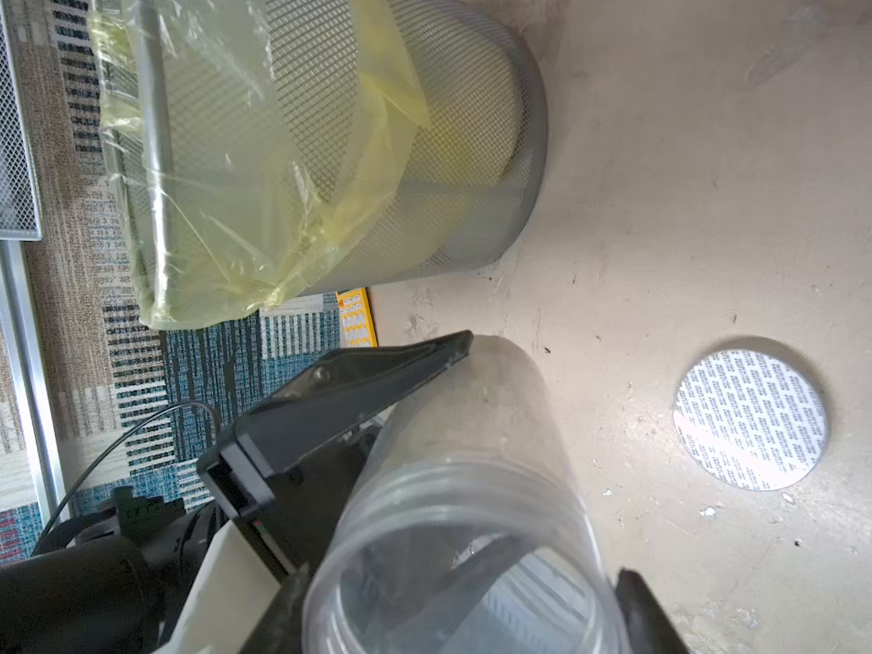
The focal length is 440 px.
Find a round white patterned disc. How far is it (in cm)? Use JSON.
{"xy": [748, 411], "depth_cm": 27.9}
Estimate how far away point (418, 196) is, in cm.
30.1
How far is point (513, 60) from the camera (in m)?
0.350
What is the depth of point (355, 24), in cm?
23.4
